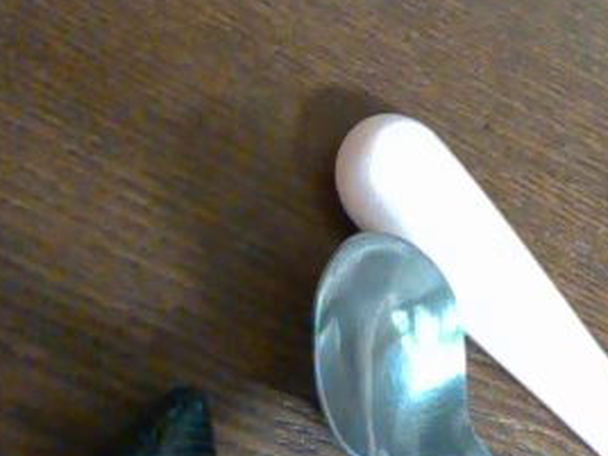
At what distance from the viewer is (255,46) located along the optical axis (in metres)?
0.120

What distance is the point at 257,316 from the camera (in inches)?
4.42

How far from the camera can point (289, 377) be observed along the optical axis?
0.112 meters

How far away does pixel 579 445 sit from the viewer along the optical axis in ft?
0.425

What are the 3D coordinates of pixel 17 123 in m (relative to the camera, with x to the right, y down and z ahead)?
(-0.038, -0.014, 0.105)

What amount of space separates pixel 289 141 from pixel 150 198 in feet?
0.076

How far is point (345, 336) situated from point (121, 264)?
0.108ft

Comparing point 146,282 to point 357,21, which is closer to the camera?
point 146,282

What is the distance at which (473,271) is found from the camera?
0.395ft

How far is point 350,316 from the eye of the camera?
9.7 centimetres

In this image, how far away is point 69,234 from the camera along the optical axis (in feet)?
0.345

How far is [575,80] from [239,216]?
0.078 meters

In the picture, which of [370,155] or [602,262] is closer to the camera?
[370,155]

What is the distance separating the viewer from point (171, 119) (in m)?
0.113

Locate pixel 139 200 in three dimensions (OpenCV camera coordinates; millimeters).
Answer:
(-23, -4, 109)

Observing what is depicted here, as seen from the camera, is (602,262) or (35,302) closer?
(35,302)

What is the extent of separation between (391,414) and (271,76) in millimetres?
56

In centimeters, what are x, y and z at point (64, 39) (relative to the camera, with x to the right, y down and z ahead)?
(-3.4, -2.7, 10.9)

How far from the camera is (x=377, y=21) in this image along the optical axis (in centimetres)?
13.0
